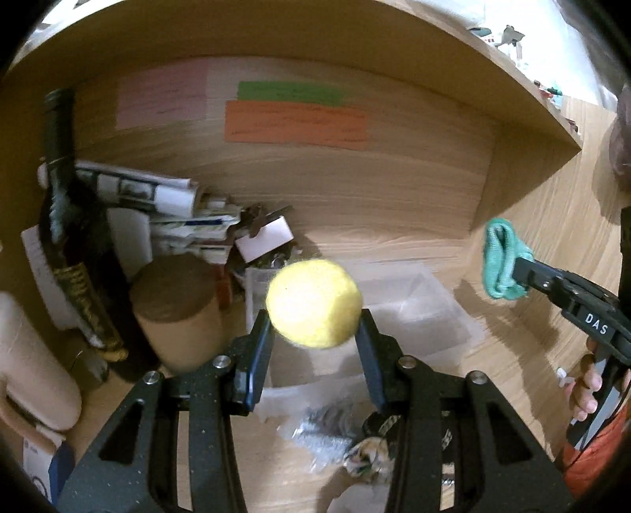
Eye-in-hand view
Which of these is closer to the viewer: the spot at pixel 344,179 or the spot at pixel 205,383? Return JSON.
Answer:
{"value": "spot at pixel 205,383"}
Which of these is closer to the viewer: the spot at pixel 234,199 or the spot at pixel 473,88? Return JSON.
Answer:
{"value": "spot at pixel 473,88"}
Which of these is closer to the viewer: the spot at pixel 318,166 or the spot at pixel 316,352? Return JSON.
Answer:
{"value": "spot at pixel 316,352"}
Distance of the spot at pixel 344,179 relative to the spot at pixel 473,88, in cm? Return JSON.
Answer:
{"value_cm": 24.6}
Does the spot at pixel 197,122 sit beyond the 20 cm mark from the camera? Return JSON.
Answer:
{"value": true}
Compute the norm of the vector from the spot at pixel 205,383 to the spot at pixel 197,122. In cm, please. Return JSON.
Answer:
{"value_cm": 33.2}
